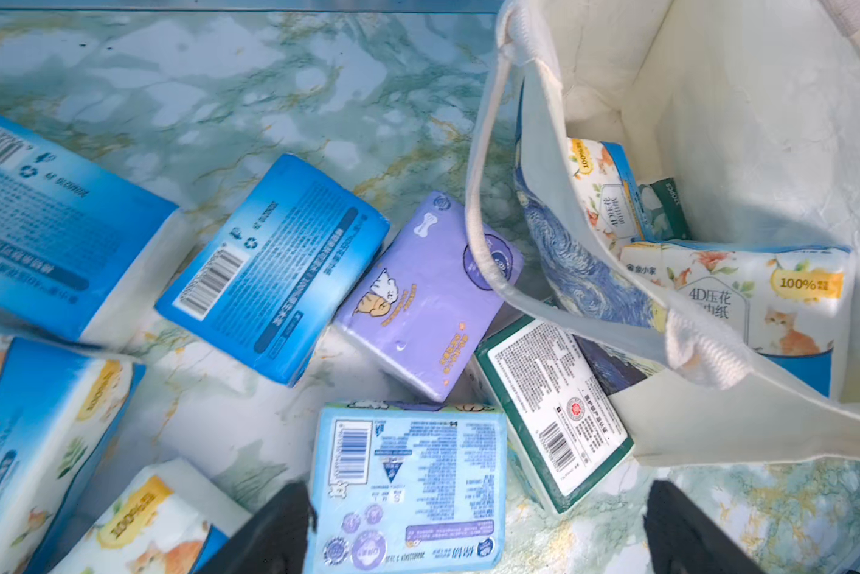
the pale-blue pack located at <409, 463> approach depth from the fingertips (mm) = 134
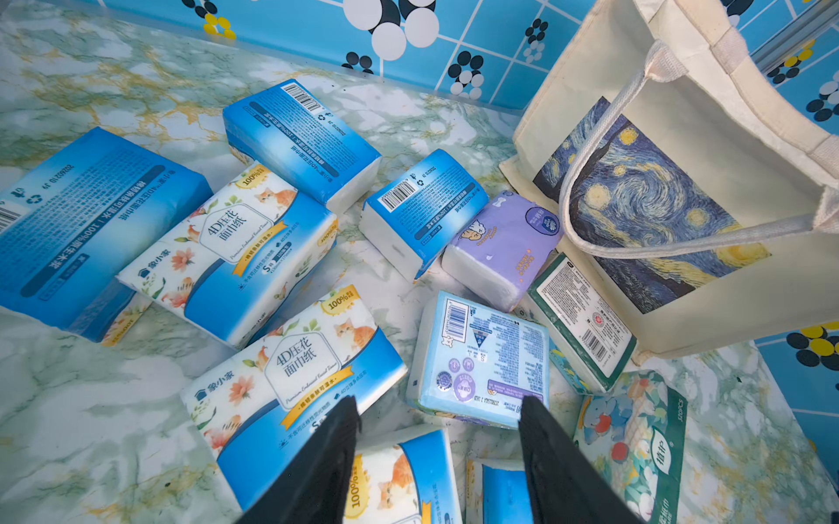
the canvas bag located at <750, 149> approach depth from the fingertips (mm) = 199
